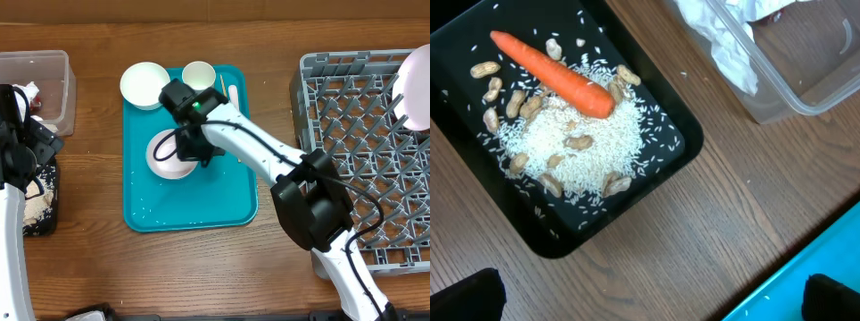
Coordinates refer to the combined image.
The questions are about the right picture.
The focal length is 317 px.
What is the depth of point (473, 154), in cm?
29.6
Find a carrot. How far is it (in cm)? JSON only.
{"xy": [552, 73], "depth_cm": 28.8}
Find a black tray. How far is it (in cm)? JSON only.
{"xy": [653, 165], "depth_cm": 32.0}
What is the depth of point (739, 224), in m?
0.326
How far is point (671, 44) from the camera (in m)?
0.331
